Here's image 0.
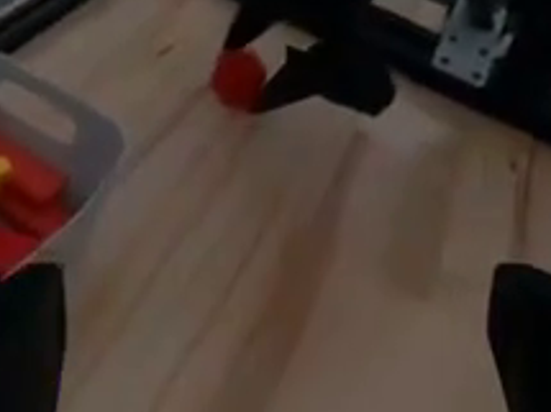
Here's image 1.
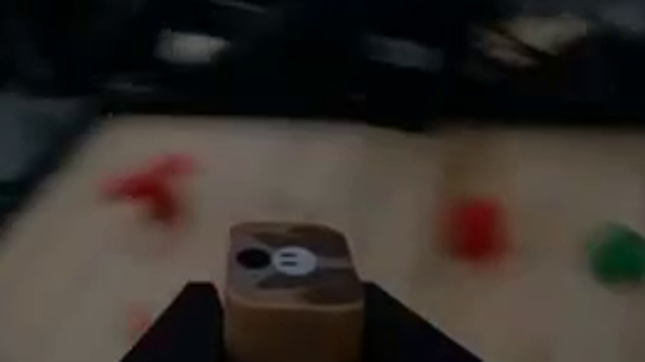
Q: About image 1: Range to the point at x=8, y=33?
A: It's about 274.5 cm away.
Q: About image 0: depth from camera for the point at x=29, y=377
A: Roughly 8.8 cm.
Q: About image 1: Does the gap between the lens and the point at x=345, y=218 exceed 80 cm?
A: No.
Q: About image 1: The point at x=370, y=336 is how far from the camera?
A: It's about 8.9 cm away.
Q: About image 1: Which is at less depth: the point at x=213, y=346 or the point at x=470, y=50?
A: The closer one is the point at x=213, y=346.
